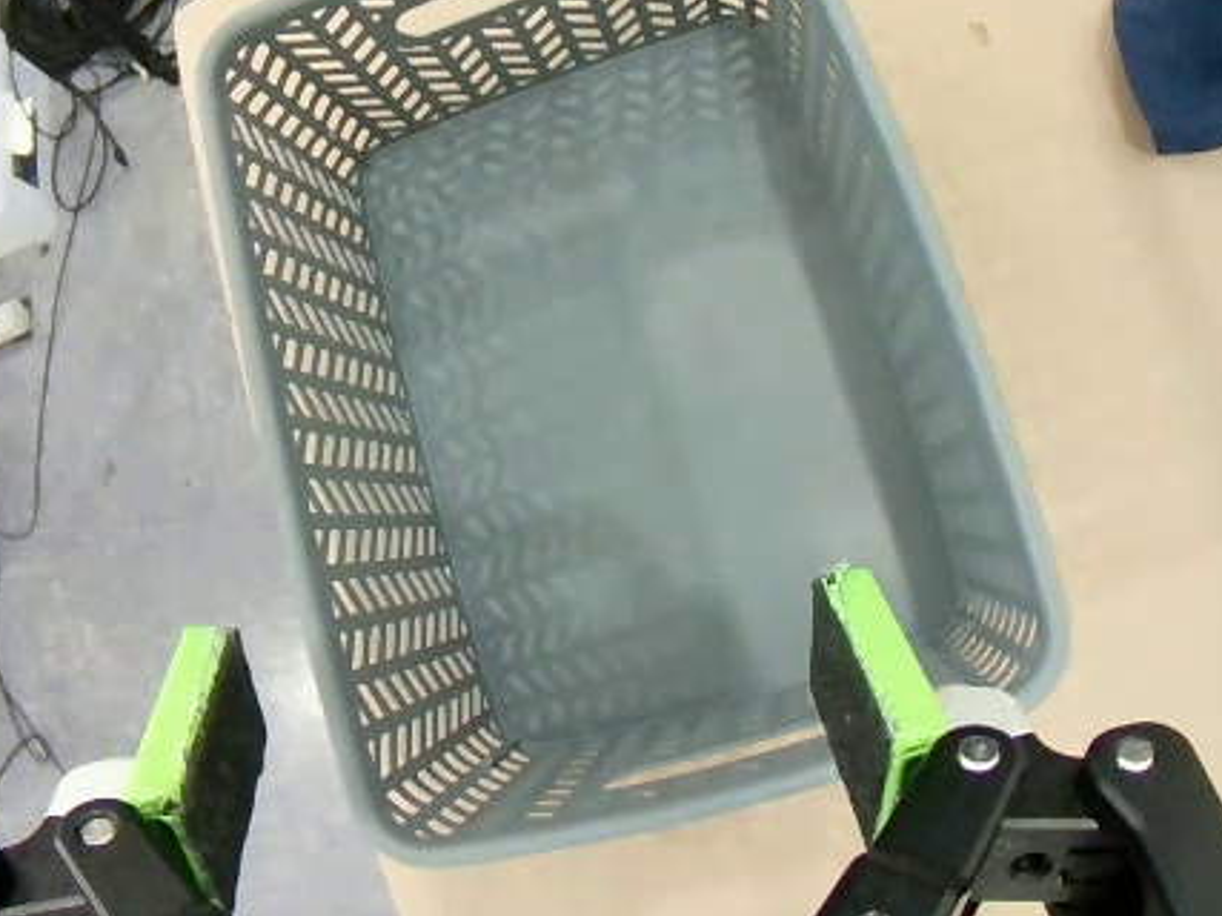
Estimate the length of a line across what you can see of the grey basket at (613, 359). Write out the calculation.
Actual span ≈ 22.1 cm
Edge pixels: (276, 468), (941, 247)
Span in the image = √((941 − 276)² + (468 − 247)²) = 701 px
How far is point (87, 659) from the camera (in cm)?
146.0
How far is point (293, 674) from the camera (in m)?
1.36
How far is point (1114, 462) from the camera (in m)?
0.38
